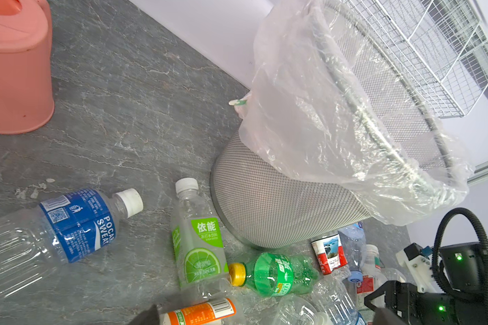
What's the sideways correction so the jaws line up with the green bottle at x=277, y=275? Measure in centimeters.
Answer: Right: 2.9 cm.
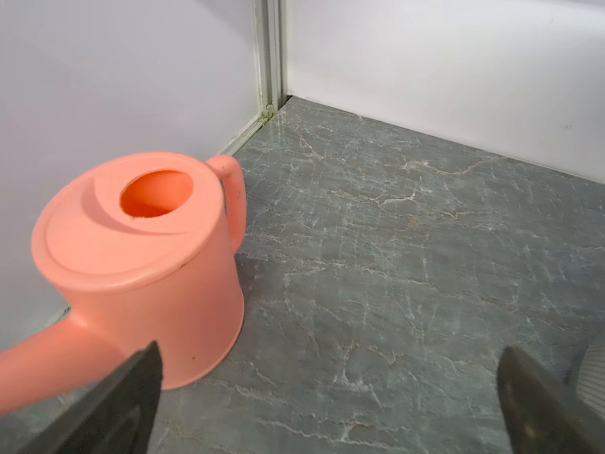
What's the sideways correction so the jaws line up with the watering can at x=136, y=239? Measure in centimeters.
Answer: Left: 9.0 cm.
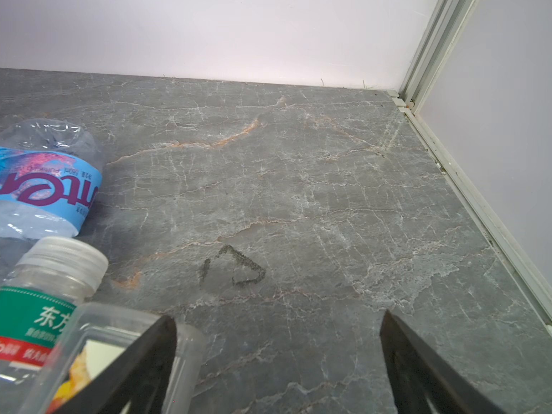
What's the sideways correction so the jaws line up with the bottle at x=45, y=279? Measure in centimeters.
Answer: Left: 13.1 cm.
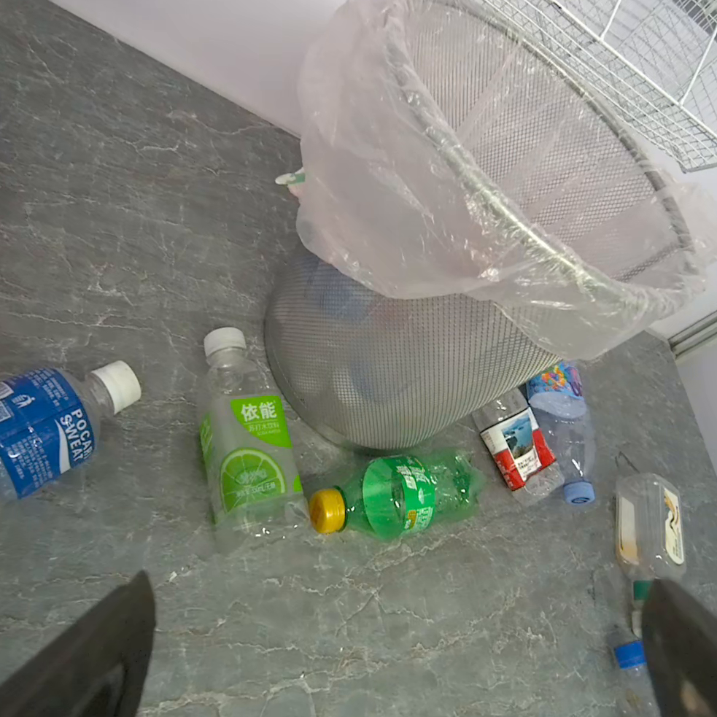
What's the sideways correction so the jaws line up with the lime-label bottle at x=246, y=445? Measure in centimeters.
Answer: Left: 9.5 cm.
